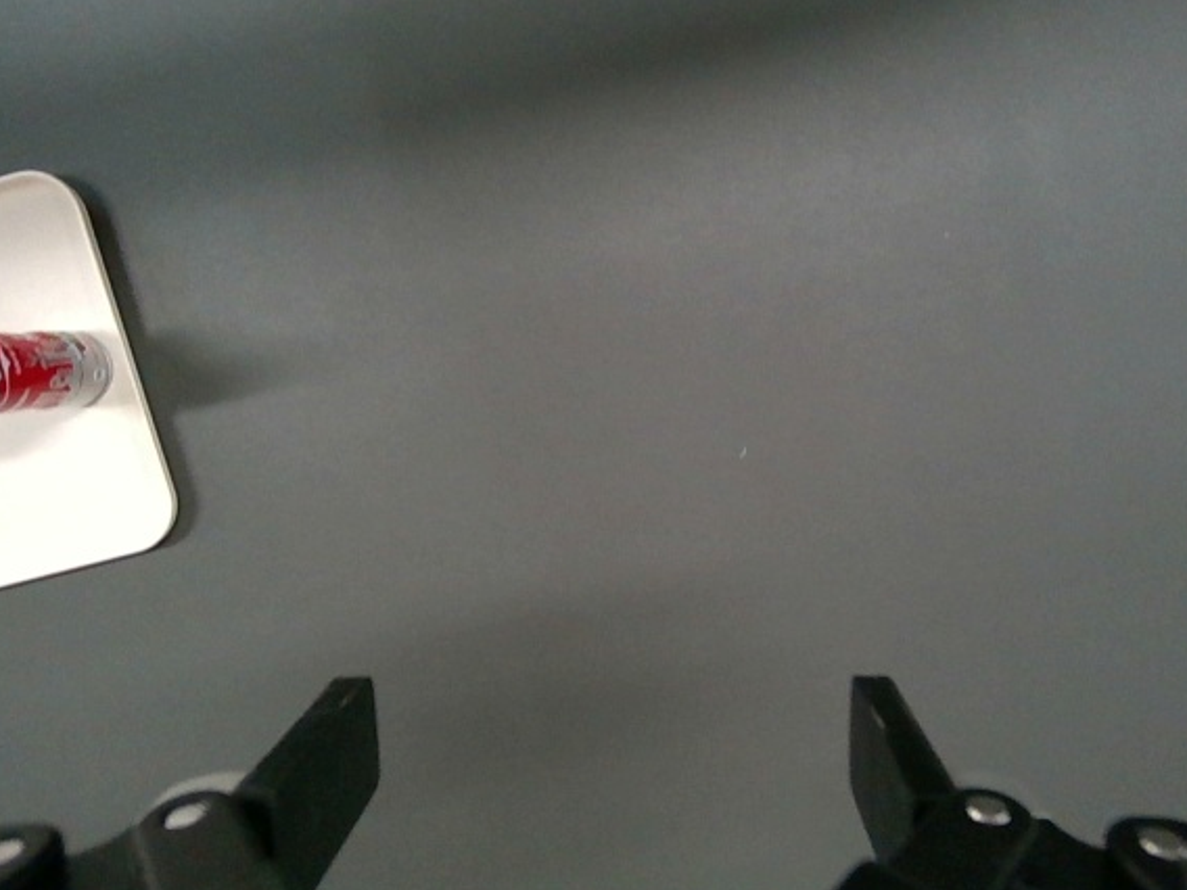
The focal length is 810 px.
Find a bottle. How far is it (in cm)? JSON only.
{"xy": [40, 372], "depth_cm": 49.5}
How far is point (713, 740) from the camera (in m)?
0.561
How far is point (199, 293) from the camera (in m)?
0.544
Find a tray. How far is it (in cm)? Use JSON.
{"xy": [61, 519], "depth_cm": 55.9}
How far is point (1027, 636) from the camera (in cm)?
55.0
